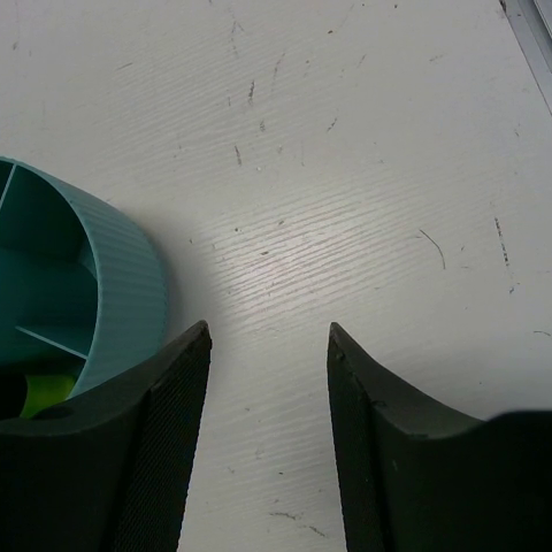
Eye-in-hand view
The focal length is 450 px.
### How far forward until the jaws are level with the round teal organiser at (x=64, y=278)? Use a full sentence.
Looking down the gripper's axis, the fingertips are behind the round teal organiser at (x=64, y=278) by 79mm.

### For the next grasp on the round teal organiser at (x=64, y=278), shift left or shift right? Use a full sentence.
To bring the tool in line with the round teal organiser at (x=64, y=278), nudge it left.

